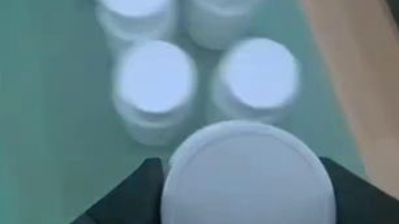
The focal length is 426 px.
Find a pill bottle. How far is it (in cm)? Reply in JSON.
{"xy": [246, 208], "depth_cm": 8.3}
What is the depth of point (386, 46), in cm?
27.2
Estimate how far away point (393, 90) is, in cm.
26.5
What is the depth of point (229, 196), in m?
0.08
